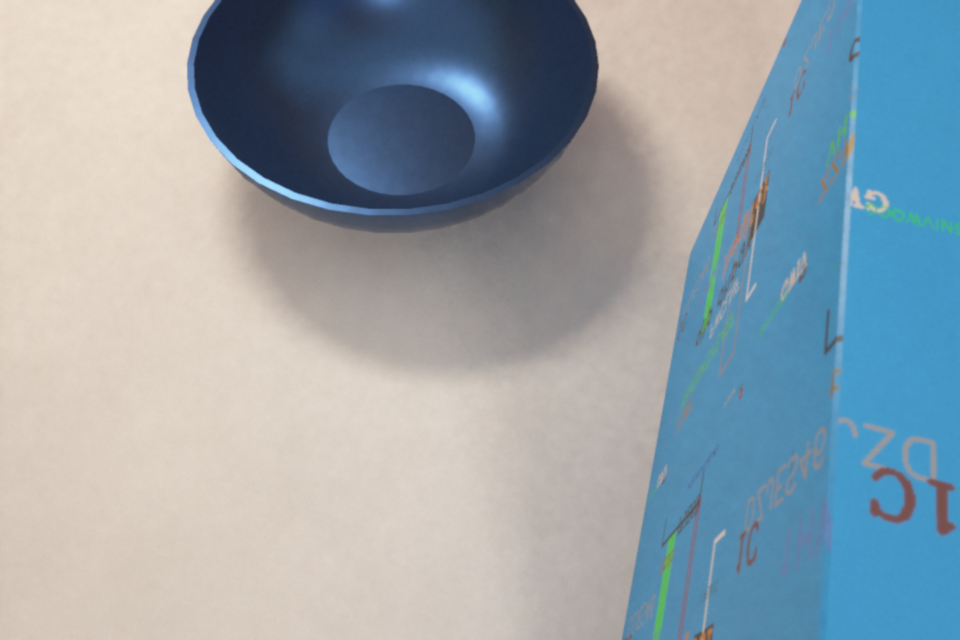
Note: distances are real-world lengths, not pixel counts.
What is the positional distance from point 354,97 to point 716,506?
305mm

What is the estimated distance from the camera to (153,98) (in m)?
0.431

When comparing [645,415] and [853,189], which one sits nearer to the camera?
[853,189]

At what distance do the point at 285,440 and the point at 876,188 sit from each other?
24.8cm

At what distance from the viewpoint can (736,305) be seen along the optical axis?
245mm

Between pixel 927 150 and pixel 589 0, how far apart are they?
0.349m

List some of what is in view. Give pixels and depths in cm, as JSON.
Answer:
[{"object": "bowl", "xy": [392, 102], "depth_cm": 43.0}]

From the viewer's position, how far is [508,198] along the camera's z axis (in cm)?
34.5

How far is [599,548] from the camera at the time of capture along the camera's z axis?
31.9 centimetres

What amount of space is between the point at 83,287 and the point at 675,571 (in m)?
0.286

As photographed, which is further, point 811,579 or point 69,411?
point 69,411

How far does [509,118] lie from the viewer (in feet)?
1.372

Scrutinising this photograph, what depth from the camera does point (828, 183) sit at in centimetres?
17.8

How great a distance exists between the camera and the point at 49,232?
15.21 inches

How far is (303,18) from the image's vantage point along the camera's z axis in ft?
1.384

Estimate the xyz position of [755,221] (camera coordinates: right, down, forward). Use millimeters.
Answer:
(84, -30, 249)

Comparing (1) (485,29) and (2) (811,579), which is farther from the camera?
(1) (485,29)

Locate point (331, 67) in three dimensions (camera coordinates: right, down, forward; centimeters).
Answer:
(-7.8, -13.3, 43.2)
